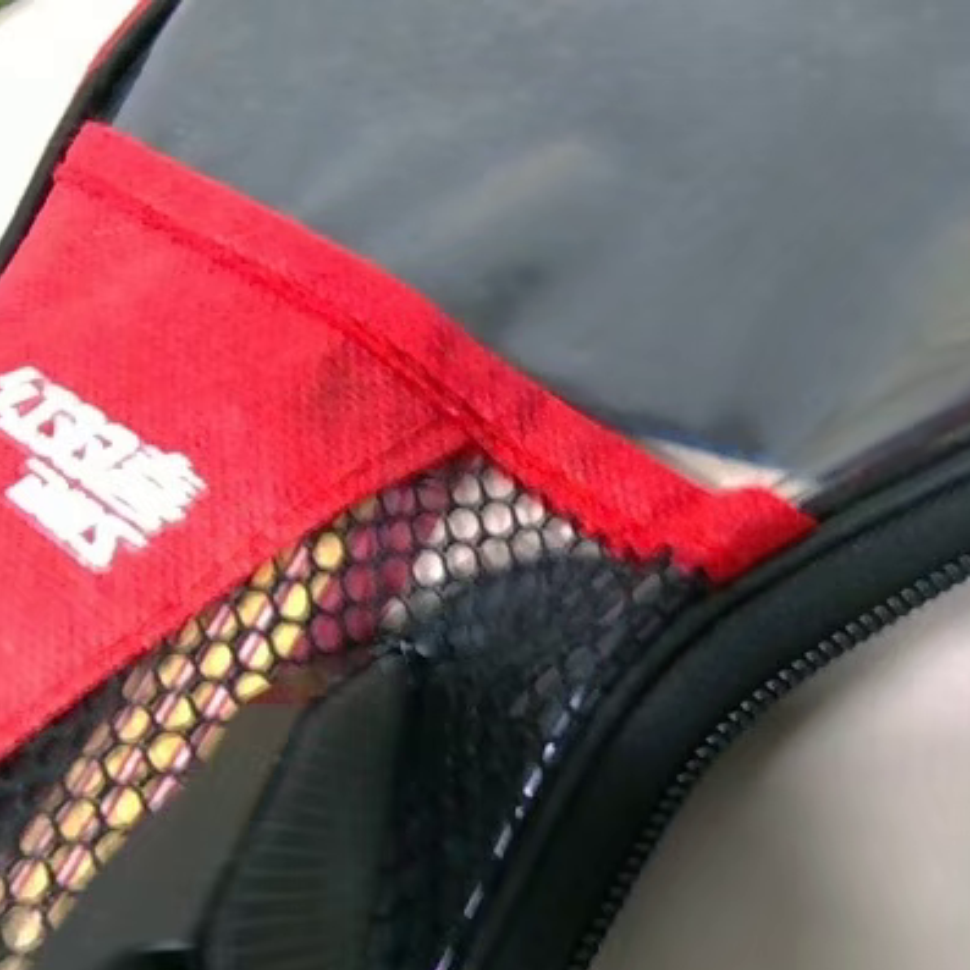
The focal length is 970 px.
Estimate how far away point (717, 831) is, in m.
0.11
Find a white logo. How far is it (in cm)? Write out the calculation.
Position in the image: (94, 487)
Opposite edges: (24, 512), (104, 417)
Apparent size = √((104 − 24)² + (512 − 417)²) = 124 px
True size ≈ 1.4 cm
Depth = focal length × true size ÷ apparent size = 970 × 1.4 ÷ 124 = 11.0 cm
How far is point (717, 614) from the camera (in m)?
0.09
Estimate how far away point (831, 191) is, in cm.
11.5
